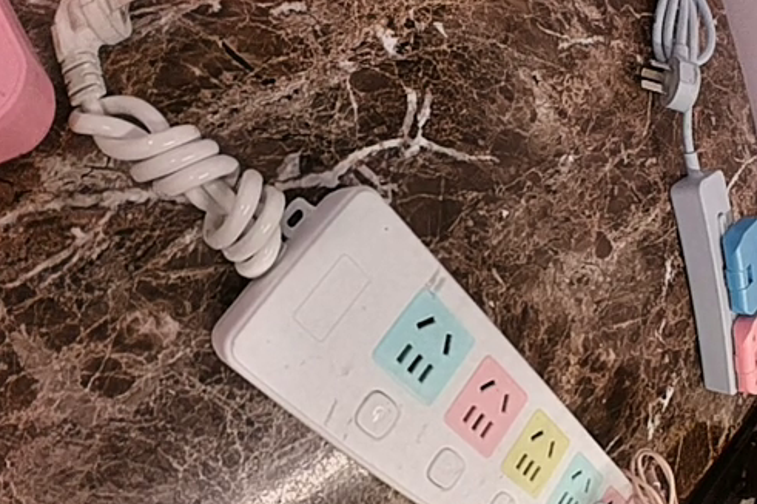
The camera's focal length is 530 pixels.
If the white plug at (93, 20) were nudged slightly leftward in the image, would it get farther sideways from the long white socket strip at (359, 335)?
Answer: yes
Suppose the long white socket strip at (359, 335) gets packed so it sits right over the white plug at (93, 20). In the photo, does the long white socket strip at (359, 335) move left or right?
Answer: left
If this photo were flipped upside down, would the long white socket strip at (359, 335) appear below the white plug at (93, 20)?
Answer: no
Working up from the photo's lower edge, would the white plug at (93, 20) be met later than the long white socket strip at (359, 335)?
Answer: yes
